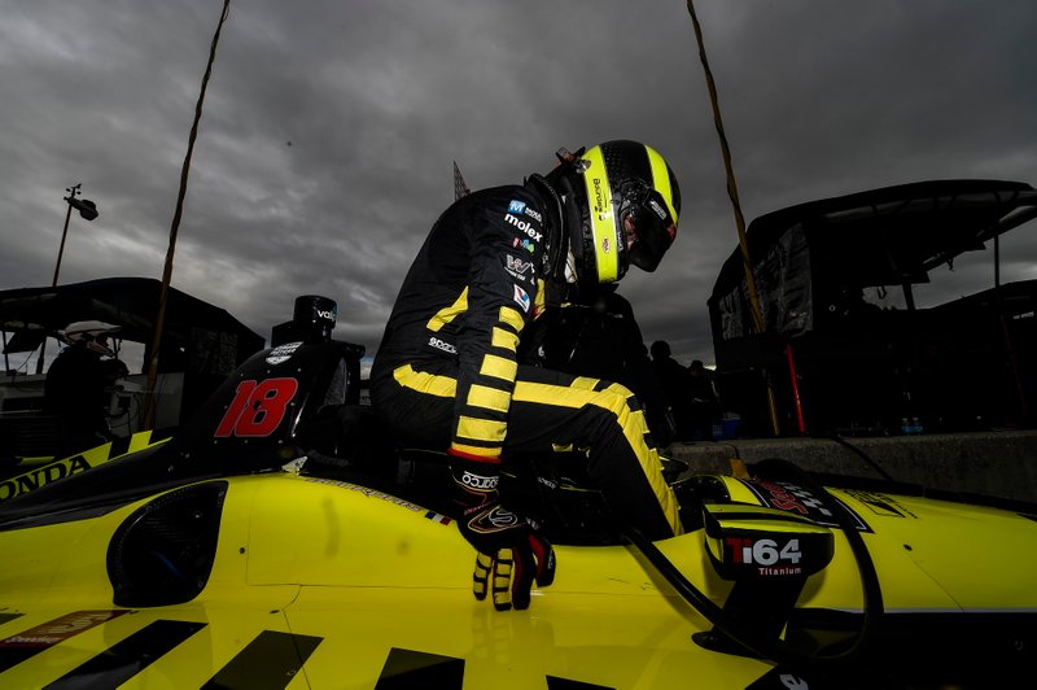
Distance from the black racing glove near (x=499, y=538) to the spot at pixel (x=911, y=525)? 68.6 cm.
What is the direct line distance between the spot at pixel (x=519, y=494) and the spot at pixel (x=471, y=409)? 24.8 cm.
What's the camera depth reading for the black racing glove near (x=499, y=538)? 82.8 cm.
